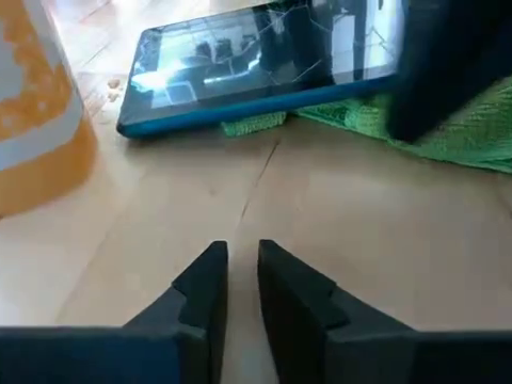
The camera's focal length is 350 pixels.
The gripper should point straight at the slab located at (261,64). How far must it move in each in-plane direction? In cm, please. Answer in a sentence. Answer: Aligning the claw with the slab located at (261,64) in the gripper's frame takes 1.5 cm right and 5.8 cm up.
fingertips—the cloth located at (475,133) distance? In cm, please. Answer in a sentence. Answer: The cloth located at (475,133) lies roughly 10.3 cm from the fingertips.
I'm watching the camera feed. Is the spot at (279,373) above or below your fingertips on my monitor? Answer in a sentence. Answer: The spot at (279,373) appears below the fingertips in the picture.
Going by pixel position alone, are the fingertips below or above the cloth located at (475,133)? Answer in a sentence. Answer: The fingertips appear below the cloth located at (475,133) in the photo.
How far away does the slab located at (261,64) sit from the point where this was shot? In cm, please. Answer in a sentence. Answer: In camera coordinates, the slab located at (261,64) has a depth of 17.2 cm.
